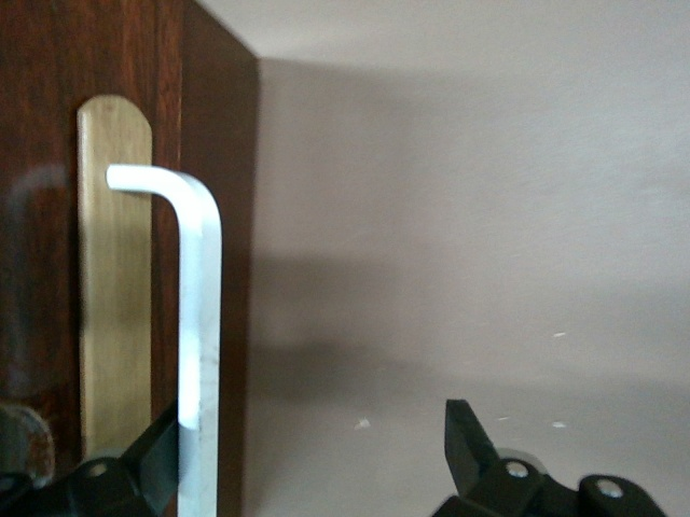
How far do I need to slide sideways to line up with the white U-shaped handle at [190, 198]? A rough figure will do. Answer: left 37 mm
